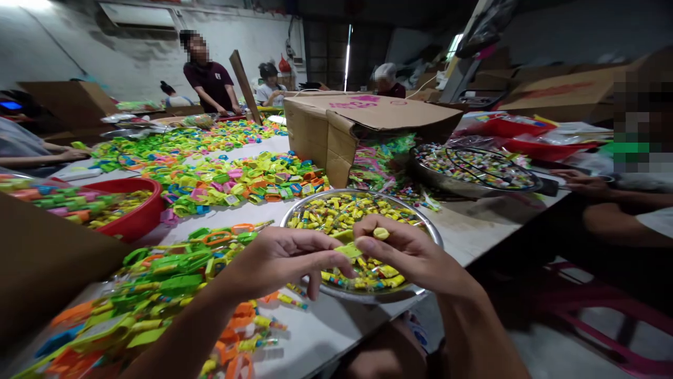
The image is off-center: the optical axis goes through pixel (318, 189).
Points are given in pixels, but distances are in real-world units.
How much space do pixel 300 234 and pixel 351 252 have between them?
0.180 ft

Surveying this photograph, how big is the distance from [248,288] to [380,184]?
1.834 ft

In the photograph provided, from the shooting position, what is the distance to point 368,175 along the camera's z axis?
58.1cm

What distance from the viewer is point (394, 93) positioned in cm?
166.3

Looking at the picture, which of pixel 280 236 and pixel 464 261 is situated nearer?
pixel 280 236

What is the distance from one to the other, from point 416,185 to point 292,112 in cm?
61.1

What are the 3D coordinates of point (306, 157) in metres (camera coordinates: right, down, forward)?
(-0.054, -0.193, 0.750)

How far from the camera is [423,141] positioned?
82.7cm

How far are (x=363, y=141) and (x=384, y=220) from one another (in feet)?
1.950

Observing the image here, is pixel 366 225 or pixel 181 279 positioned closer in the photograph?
pixel 366 225

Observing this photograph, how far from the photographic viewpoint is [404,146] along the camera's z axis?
701mm

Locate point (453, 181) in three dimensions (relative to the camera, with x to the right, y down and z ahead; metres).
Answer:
(0.402, -0.029, 0.487)

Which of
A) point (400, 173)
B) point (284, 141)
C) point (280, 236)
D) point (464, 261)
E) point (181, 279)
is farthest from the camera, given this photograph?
point (284, 141)

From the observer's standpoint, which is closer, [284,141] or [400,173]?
[400,173]

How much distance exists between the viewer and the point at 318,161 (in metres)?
0.685

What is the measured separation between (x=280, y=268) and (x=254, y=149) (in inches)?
43.60

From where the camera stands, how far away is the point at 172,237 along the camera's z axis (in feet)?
1.557

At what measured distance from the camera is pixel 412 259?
153 mm

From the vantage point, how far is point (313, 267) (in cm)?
15.4

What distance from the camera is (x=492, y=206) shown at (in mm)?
539

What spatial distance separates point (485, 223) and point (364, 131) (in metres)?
0.565

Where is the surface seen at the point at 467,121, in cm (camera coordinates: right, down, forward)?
(83.9, -50.1, 91.7)

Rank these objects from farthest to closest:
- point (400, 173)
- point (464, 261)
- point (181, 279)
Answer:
point (400, 173), point (464, 261), point (181, 279)
